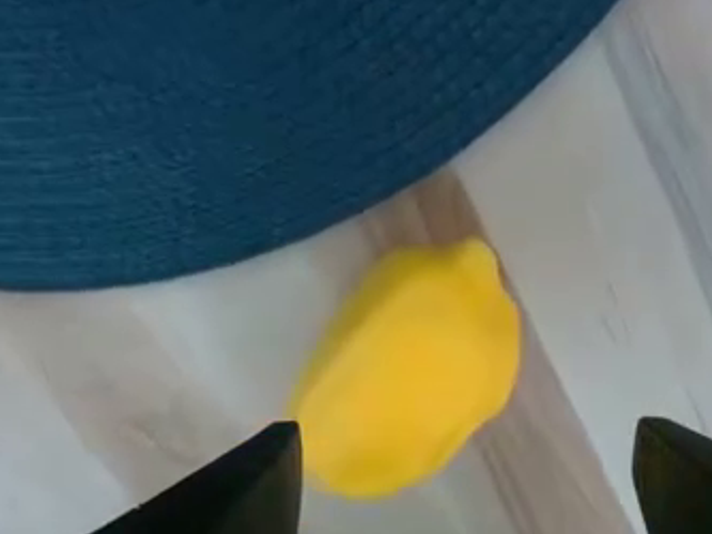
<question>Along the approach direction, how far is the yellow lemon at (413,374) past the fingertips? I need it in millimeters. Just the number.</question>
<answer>37</answer>
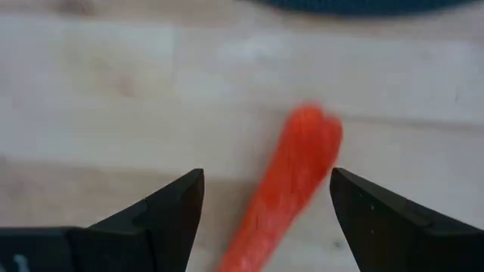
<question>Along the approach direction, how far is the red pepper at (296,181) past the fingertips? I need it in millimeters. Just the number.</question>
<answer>22</answer>
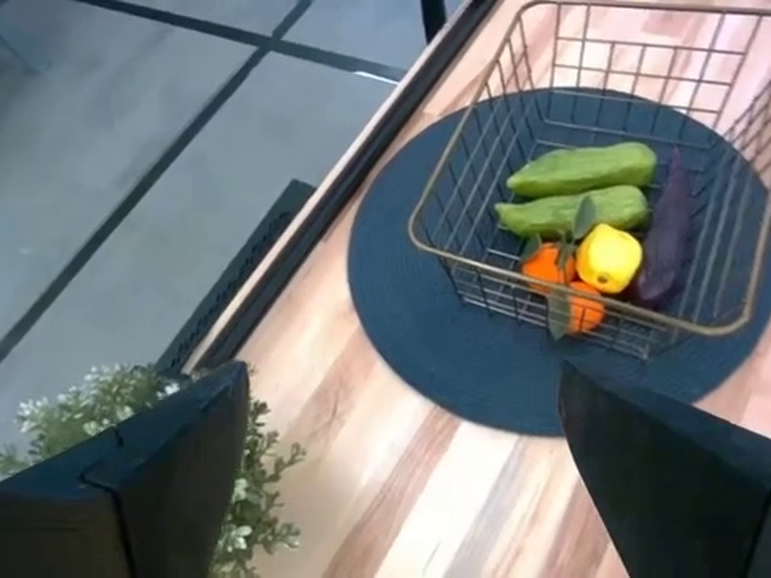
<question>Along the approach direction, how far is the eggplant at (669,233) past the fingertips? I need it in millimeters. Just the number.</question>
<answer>327</answer>
